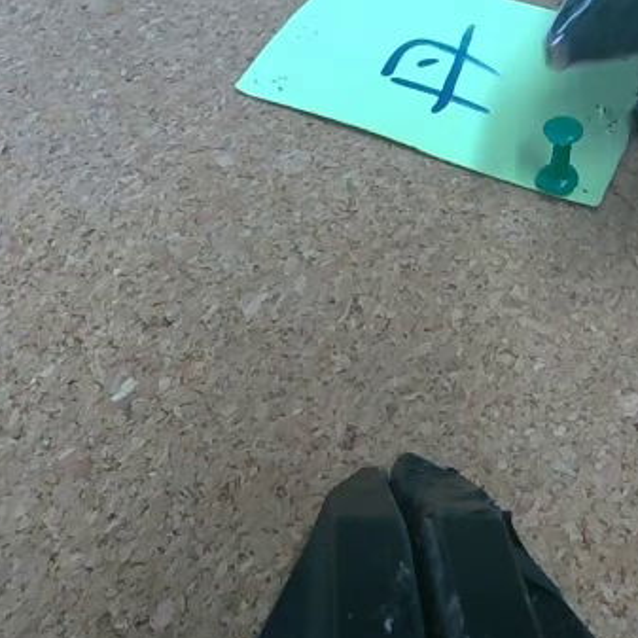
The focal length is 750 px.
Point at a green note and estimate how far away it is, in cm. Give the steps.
Location: (428, 63)
Endpoints: (294, 17), (628, 129)
Size in the image = sqrt((628 - 294)^2 + (129 - 17)^2) = 352 px
Actual size ≈ 7.7 cm
Distance = focal length * actual size / size in the image = 750 * 7.7 / 352 = 16.4 cm
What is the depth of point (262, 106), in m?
0.149
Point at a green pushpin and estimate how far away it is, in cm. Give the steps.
Location: (557, 177)
Endpoints: (556, 193), (562, 116)
Size in the image = sqrt((562 - 556)^2 + (193 - 116)^2) = 77 px
Actual size ≈ 1.3 cm
Distance = focal length * actual size / size in the image = 750 * 1.3 / 77 = 12.7 cm
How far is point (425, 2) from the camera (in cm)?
16.9
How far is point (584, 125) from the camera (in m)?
0.147
